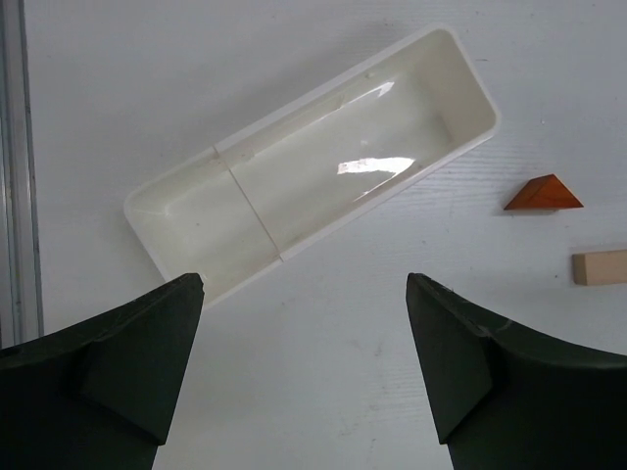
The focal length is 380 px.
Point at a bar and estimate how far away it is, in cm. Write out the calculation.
Pixel: (600, 266)
Edge pixels: (598, 252), (601, 285)
Size in the image = √((601 - 598)² + (285 - 252)²) = 33 px
Actual size ≈ 3.1 cm
Depth = focal length × actual size / size in the image = 380 × 3.1 / 33 = 35.7 cm
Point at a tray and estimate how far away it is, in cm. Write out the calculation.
Pixel: (460, 54)
Edge pixels: (150, 260), (475, 74)
Size in the image = √((475 - 150)² + (260 - 74)²) = 374 px
Actual size ≈ 27.7 cm
Depth = focal length × actual size / size in the image = 380 × 27.7 / 374 = 28.1 cm
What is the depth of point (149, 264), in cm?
32.5
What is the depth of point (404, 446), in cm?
34.8
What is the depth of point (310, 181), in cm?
33.5
